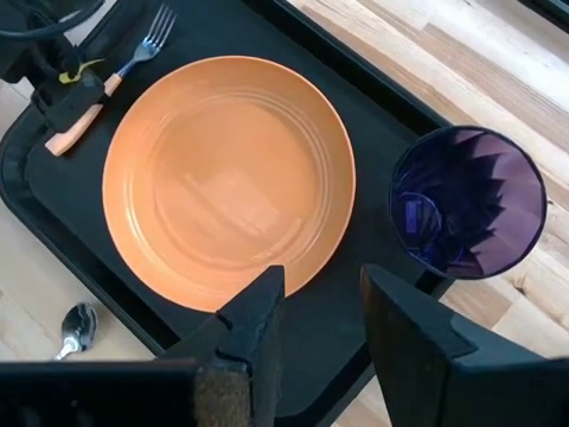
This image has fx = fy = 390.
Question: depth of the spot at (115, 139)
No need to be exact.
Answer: It's roughly 39cm from the lens.

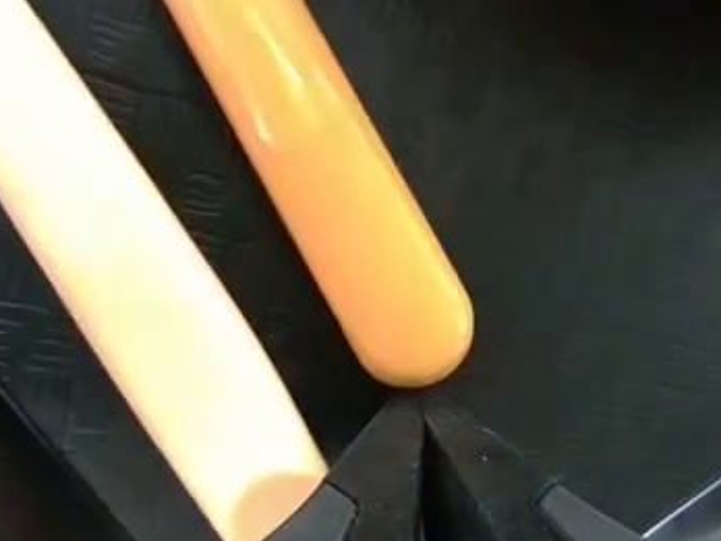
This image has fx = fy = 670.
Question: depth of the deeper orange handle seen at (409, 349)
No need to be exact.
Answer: It's roughly 10cm from the lens.

